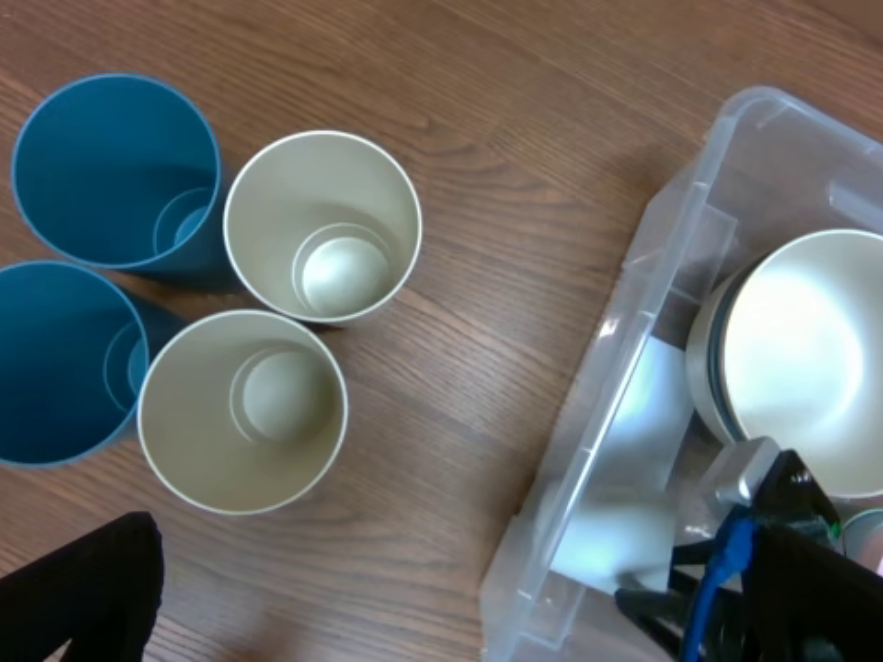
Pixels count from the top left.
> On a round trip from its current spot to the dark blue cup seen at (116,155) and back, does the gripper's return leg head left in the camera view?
no
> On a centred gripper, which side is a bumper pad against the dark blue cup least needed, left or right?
right
